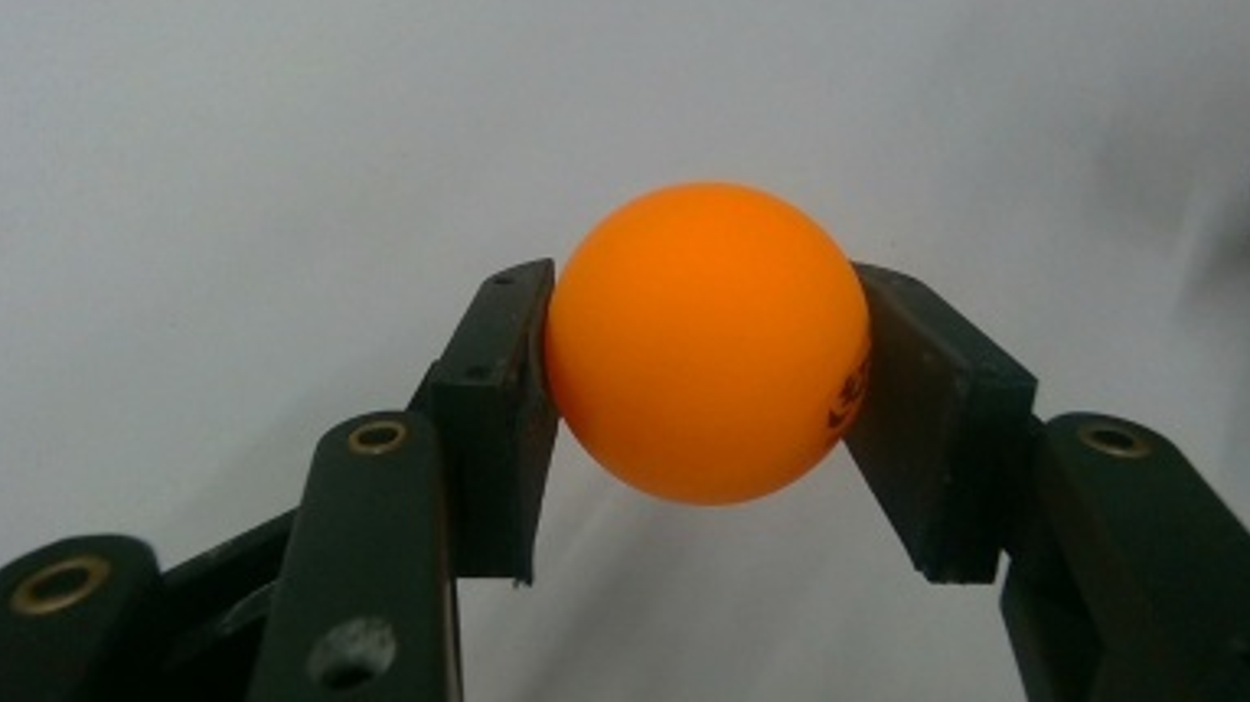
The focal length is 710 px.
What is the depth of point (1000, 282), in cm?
18.5
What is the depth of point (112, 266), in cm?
16.8
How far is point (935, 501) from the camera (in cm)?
7.8
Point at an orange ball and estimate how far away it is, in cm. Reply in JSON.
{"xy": [706, 315], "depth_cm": 8.0}
